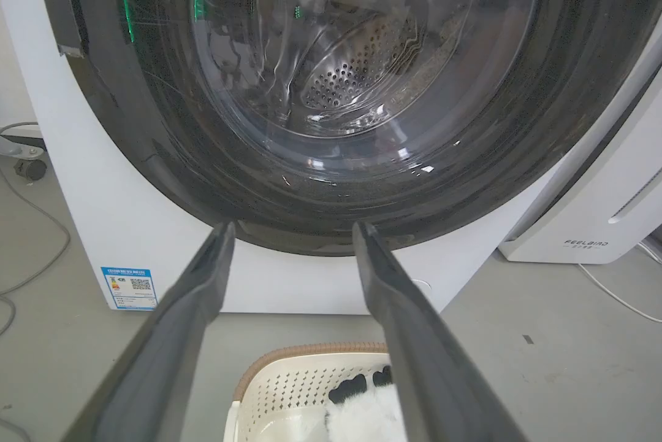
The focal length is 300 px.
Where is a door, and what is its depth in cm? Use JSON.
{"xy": [303, 209], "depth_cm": 34.4}
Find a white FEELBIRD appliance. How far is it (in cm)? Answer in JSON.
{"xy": [615, 203], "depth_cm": 64.2}
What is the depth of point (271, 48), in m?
0.305
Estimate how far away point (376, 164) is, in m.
0.367
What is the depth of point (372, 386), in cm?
38.1
